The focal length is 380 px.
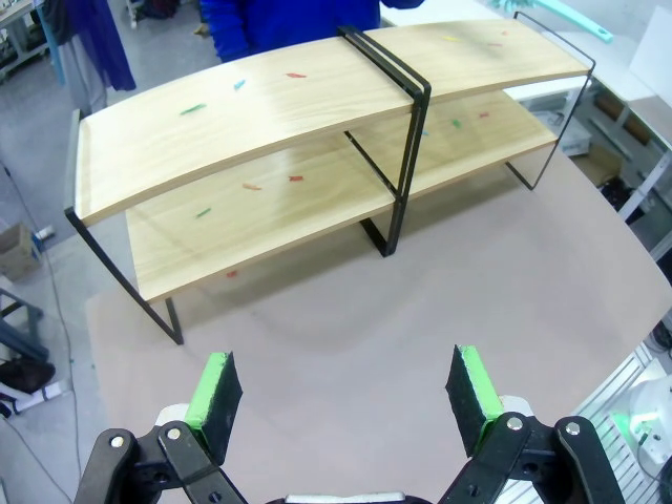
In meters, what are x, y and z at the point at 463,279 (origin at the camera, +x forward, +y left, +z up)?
(0.684, -0.239, -0.042)

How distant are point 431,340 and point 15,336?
160.9cm

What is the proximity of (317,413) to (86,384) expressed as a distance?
133.3cm

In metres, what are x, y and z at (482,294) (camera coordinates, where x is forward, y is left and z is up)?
(0.668, -0.272, -0.068)

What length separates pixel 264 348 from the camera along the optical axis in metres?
0.617

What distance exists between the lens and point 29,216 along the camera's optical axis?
1653 mm

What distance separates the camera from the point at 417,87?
417mm

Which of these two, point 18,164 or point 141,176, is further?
point 18,164

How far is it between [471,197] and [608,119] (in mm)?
2868

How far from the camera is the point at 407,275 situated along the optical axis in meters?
0.688

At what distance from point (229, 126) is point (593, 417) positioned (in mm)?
900

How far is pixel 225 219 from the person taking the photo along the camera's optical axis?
1.823ft

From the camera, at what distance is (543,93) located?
1.083 metres

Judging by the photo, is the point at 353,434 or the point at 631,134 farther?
the point at 631,134

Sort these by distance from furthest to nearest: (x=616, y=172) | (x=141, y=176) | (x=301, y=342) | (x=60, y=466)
(x=616, y=172), (x=60, y=466), (x=301, y=342), (x=141, y=176)

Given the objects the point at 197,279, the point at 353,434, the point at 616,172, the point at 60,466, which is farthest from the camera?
the point at 616,172

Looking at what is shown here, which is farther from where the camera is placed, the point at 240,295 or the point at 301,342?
the point at 240,295

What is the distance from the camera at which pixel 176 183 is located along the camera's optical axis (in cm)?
36.8

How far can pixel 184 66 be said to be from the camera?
7.638 feet

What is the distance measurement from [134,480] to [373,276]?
62.1cm

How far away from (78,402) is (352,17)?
172.6 centimetres

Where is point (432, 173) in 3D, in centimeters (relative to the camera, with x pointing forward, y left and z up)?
(60.4, -15.8, 13.8)

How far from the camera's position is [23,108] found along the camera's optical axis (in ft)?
7.377
